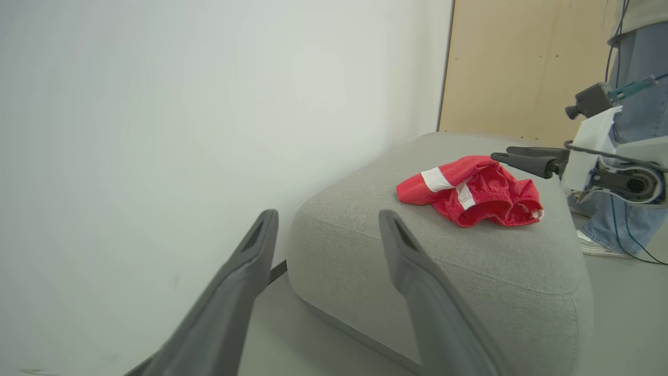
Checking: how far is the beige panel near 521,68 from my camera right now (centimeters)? 171.5
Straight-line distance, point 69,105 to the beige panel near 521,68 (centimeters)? 232.7
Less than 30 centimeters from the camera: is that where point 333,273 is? No
